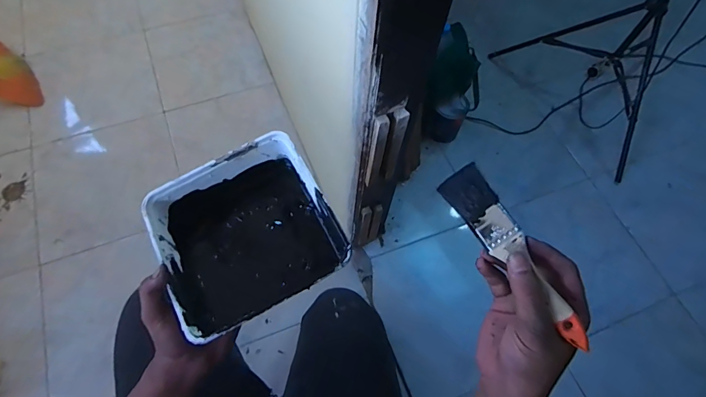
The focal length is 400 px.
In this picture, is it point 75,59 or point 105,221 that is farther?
point 75,59

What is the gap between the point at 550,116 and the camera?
4.347ft

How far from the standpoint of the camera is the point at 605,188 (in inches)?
49.05

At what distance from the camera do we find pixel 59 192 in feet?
3.743

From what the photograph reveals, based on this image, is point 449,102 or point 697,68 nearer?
point 449,102

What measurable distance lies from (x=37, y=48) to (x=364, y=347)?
1.497 m

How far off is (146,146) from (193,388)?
955mm

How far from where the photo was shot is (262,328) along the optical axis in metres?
1.001

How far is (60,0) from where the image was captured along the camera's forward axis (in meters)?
1.467

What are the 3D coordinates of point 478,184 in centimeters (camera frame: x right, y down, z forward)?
(11.6, -1.3, 36.5)

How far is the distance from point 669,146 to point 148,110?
5.545 ft

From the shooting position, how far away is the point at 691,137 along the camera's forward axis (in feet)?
4.370

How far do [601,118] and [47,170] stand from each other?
1725 millimetres

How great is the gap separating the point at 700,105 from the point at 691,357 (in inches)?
35.49

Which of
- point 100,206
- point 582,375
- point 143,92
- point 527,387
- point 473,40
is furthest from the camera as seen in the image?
point 473,40

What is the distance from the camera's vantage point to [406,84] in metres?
0.564

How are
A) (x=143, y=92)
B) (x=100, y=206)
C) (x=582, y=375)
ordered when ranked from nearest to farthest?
(x=582, y=375), (x=100, y=206), (x=143, y=92)

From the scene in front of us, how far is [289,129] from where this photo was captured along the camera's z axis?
1278 millimetres

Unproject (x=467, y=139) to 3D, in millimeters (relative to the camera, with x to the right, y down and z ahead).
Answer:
(370, -192, 1284)

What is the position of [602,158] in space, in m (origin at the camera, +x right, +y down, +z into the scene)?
(0.791, -0.125, 1.256)

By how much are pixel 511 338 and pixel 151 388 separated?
38.0 cm

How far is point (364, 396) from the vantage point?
2.305 ft

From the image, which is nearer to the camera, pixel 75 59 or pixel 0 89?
pixel 0 89
